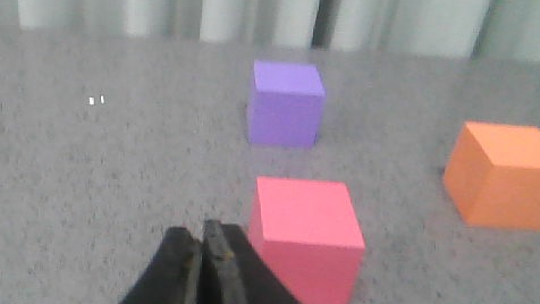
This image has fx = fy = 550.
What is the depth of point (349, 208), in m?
0.348
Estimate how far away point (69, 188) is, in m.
0.439
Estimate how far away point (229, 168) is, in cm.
47.5
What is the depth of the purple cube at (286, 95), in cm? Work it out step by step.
Actual size ≈ 7.7 cm
Edges: (283, 145), (289, 63)
Size in pixels = √((289 - 283)² + (145 - 63)²) = 82 px
Distance = focal length × actual size / size in pixels = 550 × 7.7 / 82 = 51.6 cm
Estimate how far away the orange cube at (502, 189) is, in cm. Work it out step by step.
Actual size ≈ 8.1 cm
Edges: (499, 227), (508, 125)
Size in pixels = √((508 - 499)² + (227 - 125)²) = 102 px
Distance = focal length × actual size / size in pixels = 550 × 8.1 / 102 = 43.7 cm
